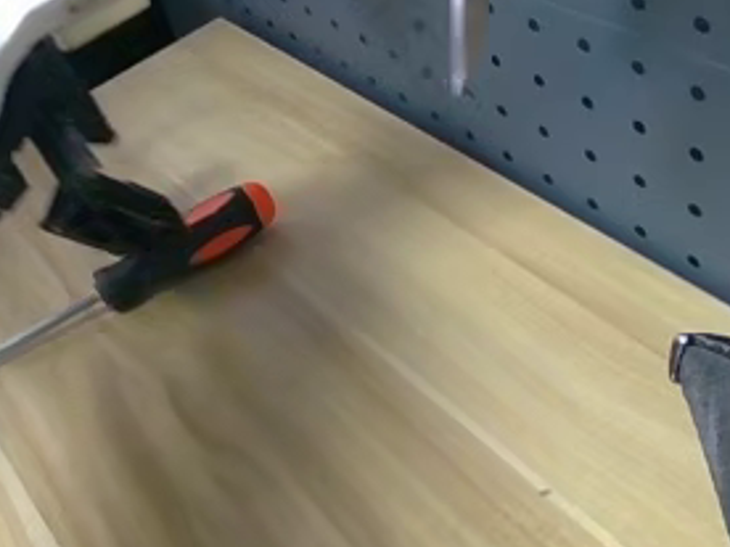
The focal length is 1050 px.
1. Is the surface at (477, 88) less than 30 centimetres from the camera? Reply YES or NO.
NO
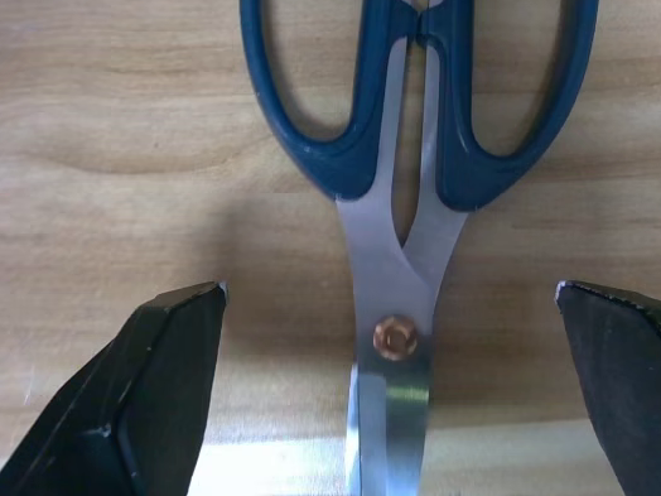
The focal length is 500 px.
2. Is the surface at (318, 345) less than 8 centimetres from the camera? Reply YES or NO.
NO
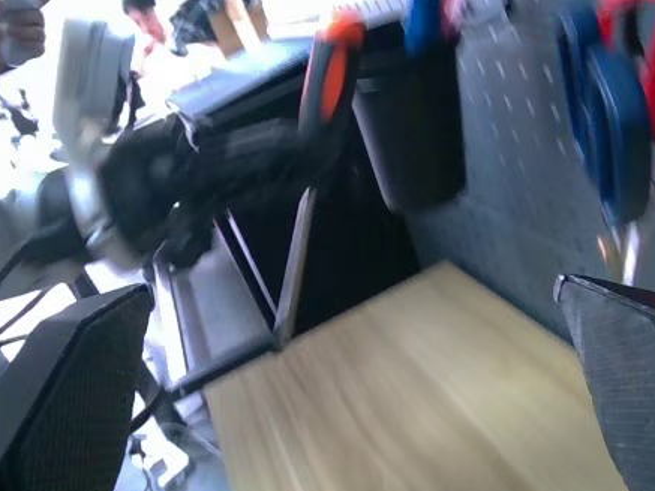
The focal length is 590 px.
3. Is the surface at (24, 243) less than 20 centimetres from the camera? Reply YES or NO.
NO
